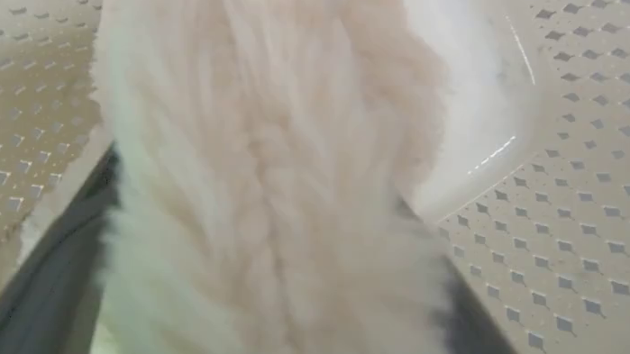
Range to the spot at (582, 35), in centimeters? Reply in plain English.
Looking through the camera, the spot at (582, 35) is about 23.2 centimeters away.
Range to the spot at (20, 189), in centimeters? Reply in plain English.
Looking through the camera, the spot at (20, 189) is about 17.4 centimeters away.
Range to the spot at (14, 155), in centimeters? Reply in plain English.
Looking through the camera, the spot at (14, 155) is about 17.0 centimeters away.
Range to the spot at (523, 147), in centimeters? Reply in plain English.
Looking through the camera, the spot at (523, 147) is about 27.7 centimeters away.
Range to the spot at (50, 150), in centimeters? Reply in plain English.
Looking through the camera, the spot at (50, 150) is about 18.8 centimeters away.
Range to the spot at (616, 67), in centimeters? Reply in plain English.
Looking through the camera, the spot at (616, 67) is about 22.5 centimeters away.
